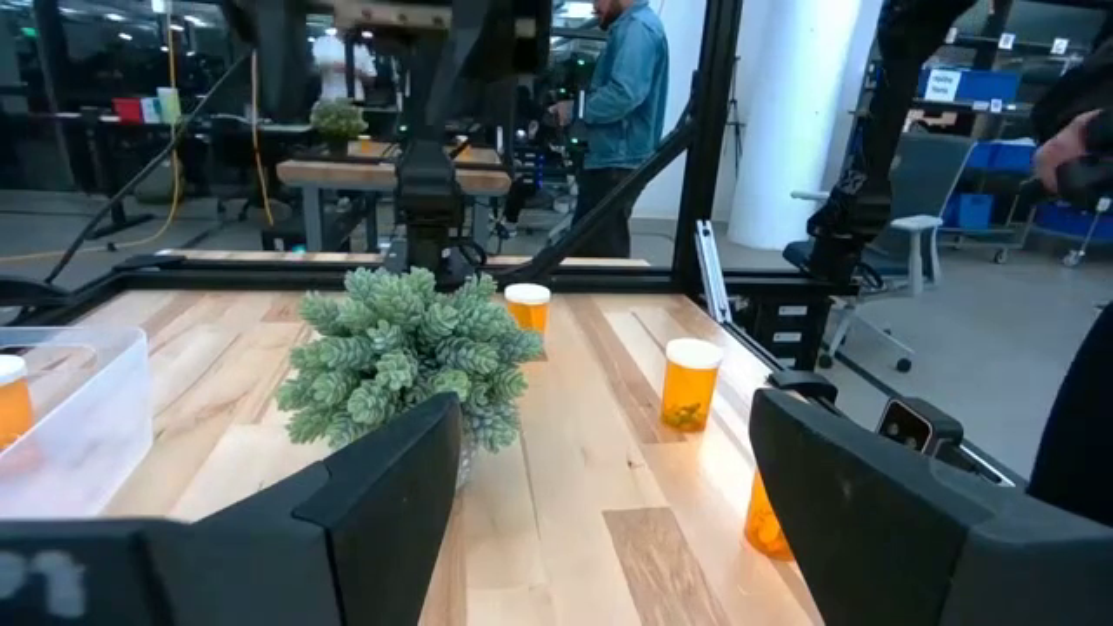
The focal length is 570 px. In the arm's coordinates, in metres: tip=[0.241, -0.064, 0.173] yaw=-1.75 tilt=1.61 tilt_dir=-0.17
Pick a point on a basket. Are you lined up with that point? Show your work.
Basket: pixel (72, 409)
Going straight down, the gripper lands: below the image
Offset right in the image ≈ -0.259 m
Offset up in the image ≈ 0.162 m
Image right, in the arm's axes = (cos(yaw), sin(yaw)) = (cos(-1.75), sin(-1.75)) = (-0.178, -0.984)
Image up, in the arm's axes = (-sin(yaw), cos(yaw)) = (0.984, -0.178)
Move = offset right × image right + offset up × image up = -0.259 × (-0.178, -0.984) + 0.162 × (0.984, -0.178) = (0.206, 0.226) m
New position = tip + move = (0.241, -0.064) + (0.206, 0.226) = (0.447, 0.162) m
Distance to move = √(0.206² + 0.226²) = 0.306 m
Lined up (within 0.02 m)? 0.306 ≥ 0.02, so no
